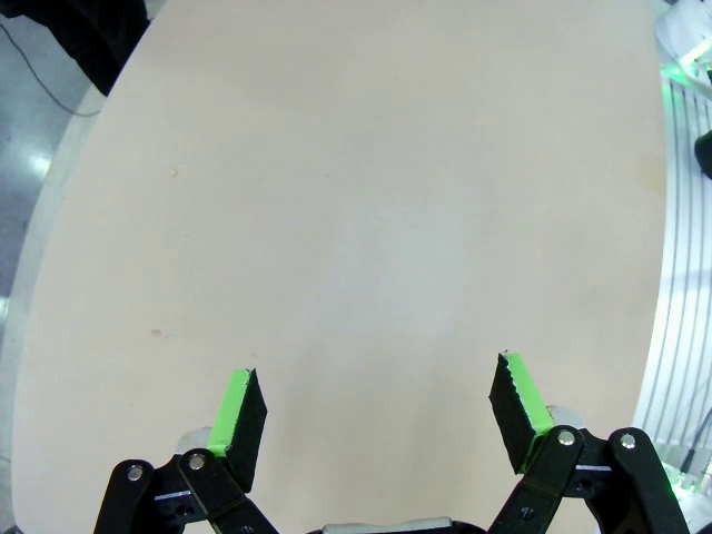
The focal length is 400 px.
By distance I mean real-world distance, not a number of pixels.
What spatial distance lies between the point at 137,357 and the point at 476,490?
12.43 inches

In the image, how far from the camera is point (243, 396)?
115mm

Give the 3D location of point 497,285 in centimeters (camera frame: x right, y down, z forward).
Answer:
(11.6, 1.0, 31.7)

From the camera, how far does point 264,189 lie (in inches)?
13.37

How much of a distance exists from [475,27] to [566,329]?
31.5 cm

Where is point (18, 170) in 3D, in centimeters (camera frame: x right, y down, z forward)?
(-154.5, -46.8, 134.0)

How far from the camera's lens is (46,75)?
1433 millimetres

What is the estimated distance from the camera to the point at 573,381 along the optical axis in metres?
0.300

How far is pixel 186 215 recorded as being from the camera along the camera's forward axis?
1.115 feet

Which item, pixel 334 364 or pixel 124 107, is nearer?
pixel 334 364

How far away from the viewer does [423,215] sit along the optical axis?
1.079 feet

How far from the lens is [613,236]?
12.50 inches

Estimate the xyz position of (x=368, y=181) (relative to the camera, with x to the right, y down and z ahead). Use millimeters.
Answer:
(11, -77, 336)

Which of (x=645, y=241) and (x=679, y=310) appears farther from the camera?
(x=679, y=310)

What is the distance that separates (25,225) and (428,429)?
70.66 inches

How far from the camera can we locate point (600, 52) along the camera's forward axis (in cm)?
34.9

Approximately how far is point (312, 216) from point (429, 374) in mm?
161

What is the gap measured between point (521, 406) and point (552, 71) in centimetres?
37.7

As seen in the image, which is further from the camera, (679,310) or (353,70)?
(679,310)

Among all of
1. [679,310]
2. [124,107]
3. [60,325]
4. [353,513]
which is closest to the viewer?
[353,513]

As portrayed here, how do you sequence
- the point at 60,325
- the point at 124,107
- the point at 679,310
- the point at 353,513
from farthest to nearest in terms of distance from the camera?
the point at 679,310
the point at 124,107
the point at 60,325
the point at 353,513

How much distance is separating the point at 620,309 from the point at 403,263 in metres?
0.203

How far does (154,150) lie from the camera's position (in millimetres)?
353
